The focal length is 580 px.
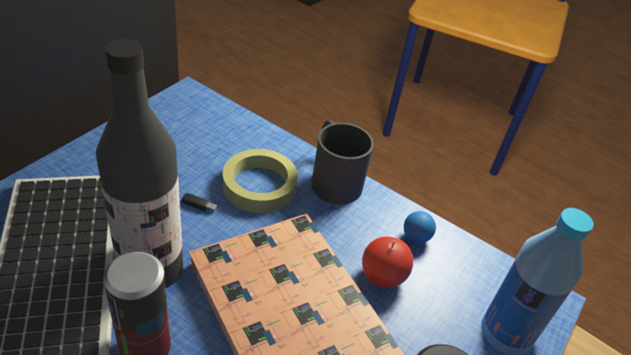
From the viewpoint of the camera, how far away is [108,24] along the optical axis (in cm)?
86.3

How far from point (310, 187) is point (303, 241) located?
0.121 metres

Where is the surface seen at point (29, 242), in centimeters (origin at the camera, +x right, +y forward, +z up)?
(-33.6, 68.5, -7.6)

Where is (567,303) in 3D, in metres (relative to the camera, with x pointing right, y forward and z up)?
(0.316, 0.734, -0.159)

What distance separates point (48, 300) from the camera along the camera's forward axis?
2.088 ft

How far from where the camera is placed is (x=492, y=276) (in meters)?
0.752

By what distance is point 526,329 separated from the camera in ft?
2.083

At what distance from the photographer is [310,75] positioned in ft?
7.329

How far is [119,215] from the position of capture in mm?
587

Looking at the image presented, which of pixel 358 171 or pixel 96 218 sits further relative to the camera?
pixel 358 171

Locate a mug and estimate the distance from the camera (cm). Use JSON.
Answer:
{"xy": [341, 171], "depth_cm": 77.1}

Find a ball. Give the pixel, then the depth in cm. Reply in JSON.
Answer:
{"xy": [420, 227], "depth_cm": 75.0}

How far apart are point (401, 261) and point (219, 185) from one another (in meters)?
0.281

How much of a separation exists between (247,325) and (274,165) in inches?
10.73

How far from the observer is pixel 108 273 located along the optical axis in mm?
528

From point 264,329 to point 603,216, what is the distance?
1553 millimetres

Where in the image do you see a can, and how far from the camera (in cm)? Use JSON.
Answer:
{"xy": [138, 304], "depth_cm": 52.4}

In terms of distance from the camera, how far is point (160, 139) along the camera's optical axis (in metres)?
0.554

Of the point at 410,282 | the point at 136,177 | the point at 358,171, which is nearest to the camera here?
the point at 136,177
